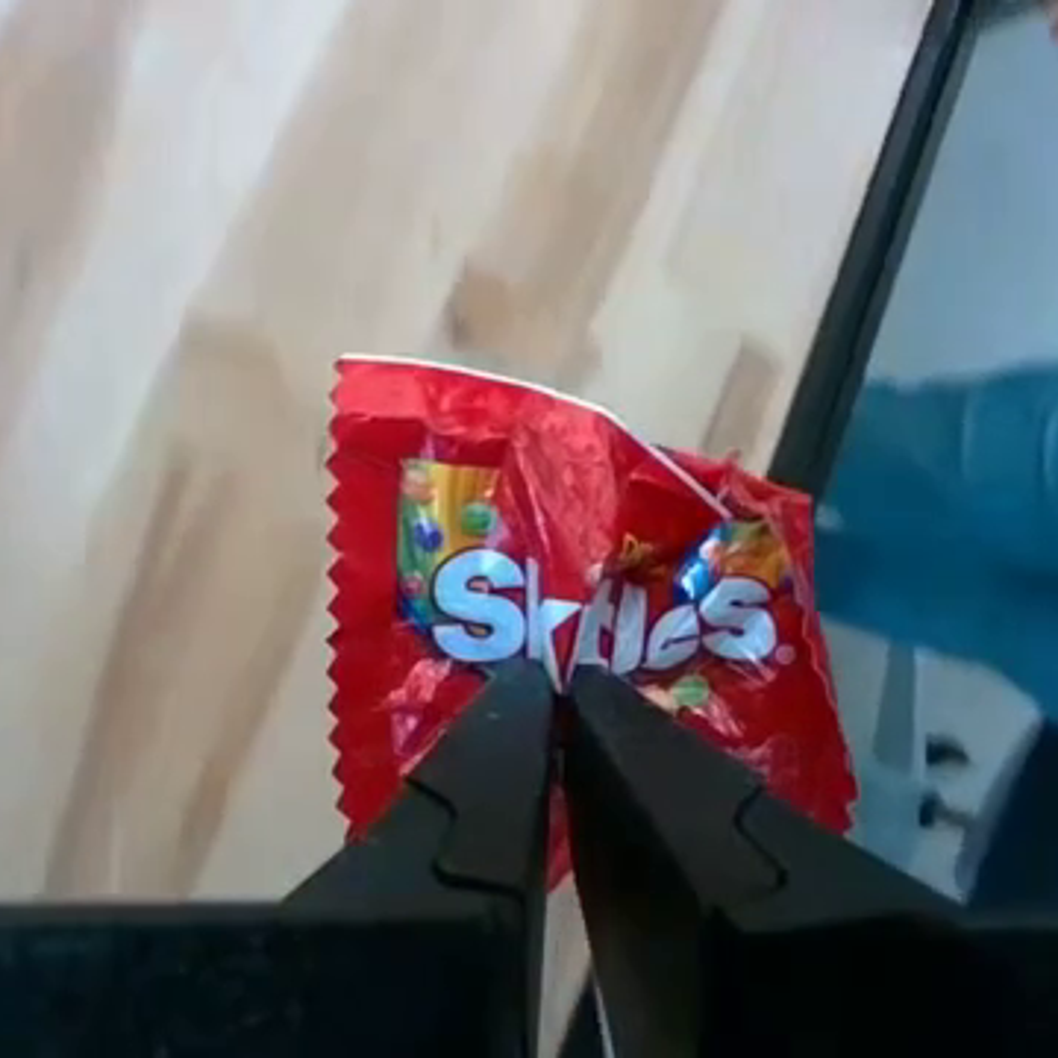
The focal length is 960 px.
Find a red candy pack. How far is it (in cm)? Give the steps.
Pixel: (562, 545)
Edge pixels: (336, 595), (809, 592)
Size in pixels = sqrt((809 - 336)^2 + (595 - 592)^2) = 473 px
True size: about 5.5 cm
Distance from the camera = focal length * true size / size in pixels = 960 * 5.5 / 473 = 11.2 cm
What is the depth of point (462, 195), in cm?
19.4
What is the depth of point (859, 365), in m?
0.255
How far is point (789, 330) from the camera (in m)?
0.242
